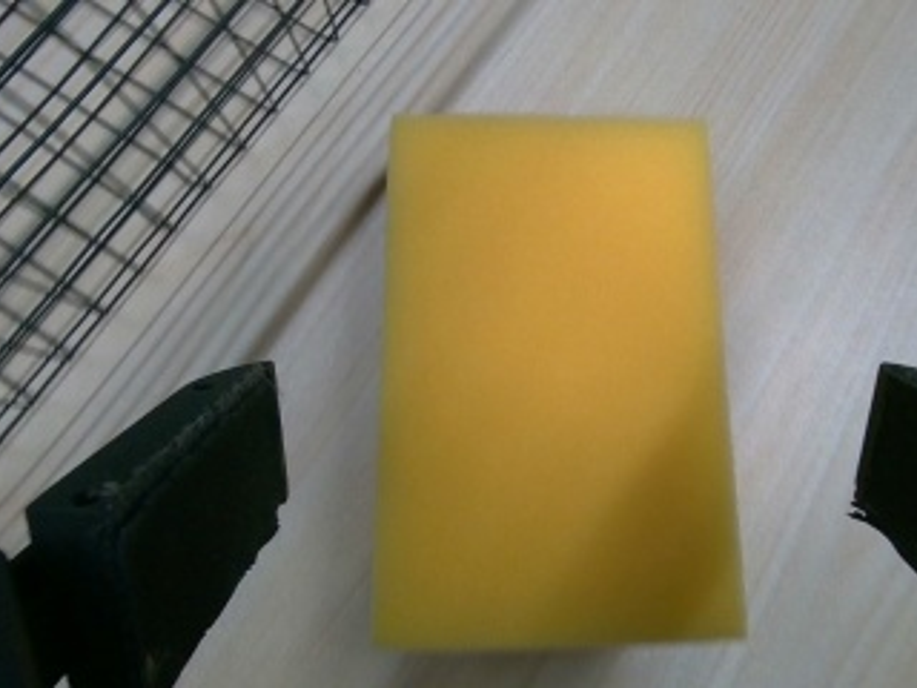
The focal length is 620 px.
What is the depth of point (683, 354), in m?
0.125
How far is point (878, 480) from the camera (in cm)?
8.4
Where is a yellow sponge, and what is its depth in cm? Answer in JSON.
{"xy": [560, 531], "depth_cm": 11.7}
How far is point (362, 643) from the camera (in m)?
0.140
